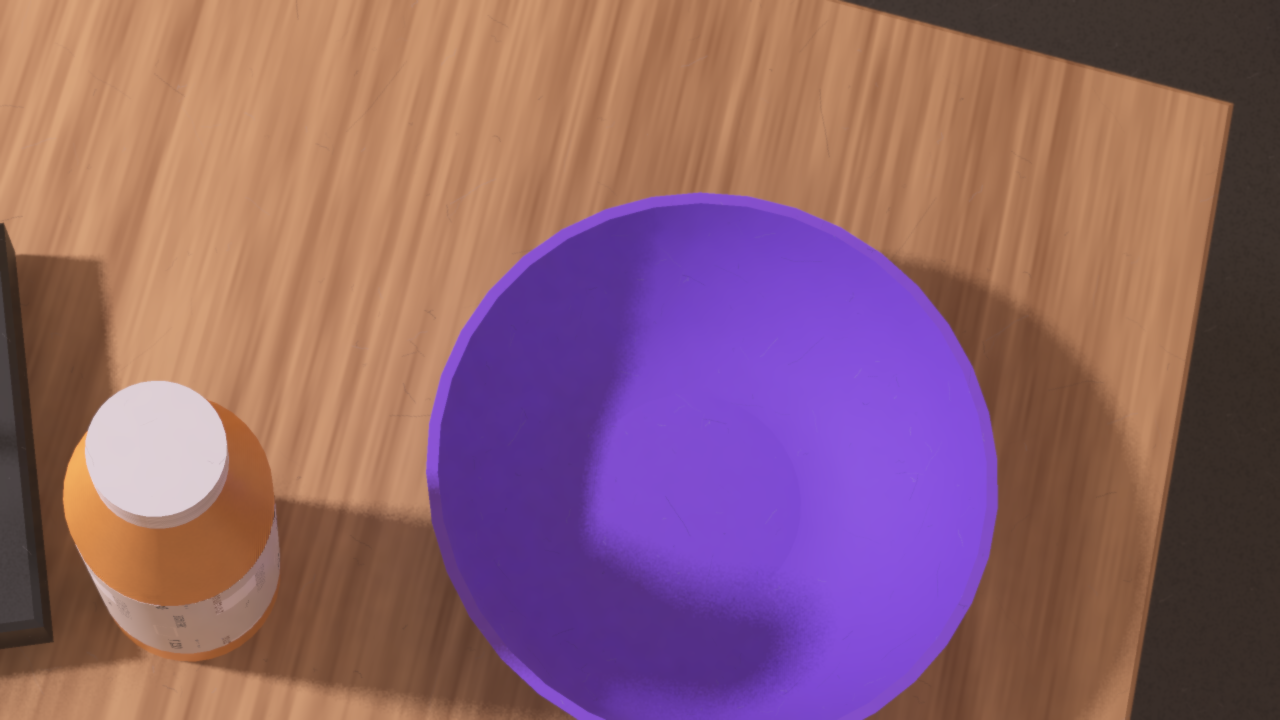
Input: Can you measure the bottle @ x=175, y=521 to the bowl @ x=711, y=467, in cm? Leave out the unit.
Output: 20.1
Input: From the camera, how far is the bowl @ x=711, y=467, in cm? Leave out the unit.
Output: 70.2
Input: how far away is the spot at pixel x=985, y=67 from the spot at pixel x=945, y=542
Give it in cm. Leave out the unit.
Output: 15.7
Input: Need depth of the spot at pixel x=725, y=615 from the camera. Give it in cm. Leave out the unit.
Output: 69.1
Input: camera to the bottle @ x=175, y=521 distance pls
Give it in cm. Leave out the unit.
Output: 54.1
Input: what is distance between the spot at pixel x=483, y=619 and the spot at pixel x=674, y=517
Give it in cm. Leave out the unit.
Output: 7.9
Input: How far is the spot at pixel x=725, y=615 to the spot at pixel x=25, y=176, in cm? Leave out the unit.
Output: 23.2
